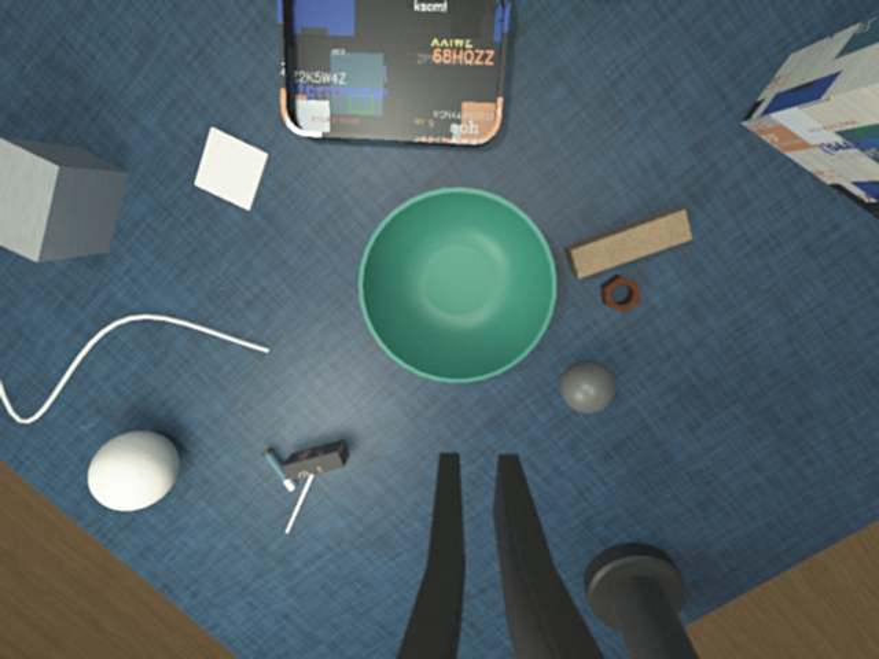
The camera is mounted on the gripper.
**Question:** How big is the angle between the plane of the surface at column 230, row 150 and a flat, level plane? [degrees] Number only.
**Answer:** 0

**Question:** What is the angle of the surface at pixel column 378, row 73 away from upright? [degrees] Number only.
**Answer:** 90

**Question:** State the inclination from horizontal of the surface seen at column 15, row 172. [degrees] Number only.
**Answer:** 0

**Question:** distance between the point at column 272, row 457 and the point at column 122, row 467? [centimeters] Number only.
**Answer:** 12

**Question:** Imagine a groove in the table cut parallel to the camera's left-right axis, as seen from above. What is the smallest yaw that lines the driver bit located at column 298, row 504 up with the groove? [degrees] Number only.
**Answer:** 65

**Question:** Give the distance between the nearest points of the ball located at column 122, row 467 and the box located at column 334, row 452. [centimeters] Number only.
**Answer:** 9

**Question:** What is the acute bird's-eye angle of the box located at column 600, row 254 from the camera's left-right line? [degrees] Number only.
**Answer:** 21

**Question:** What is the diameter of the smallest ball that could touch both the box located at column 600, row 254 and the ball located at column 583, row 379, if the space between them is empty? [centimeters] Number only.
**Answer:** 7

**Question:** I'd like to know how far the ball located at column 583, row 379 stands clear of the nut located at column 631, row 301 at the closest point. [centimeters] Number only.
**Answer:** 4

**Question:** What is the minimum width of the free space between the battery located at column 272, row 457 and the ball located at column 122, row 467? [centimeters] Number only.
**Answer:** 7

